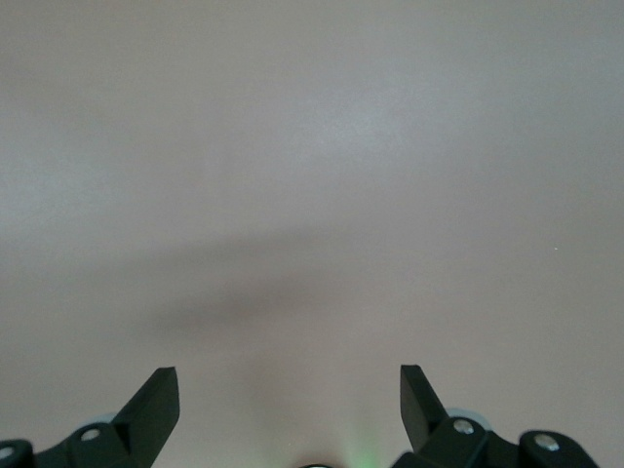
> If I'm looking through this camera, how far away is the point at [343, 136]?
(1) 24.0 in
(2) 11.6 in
1
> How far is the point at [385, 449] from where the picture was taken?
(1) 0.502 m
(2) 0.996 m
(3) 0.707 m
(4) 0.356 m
3
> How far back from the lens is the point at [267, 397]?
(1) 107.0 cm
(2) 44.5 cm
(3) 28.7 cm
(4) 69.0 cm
4
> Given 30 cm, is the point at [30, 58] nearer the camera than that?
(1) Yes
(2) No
2
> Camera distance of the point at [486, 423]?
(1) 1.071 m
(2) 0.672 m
2
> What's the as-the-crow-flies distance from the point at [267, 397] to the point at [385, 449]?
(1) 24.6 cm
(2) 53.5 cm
1
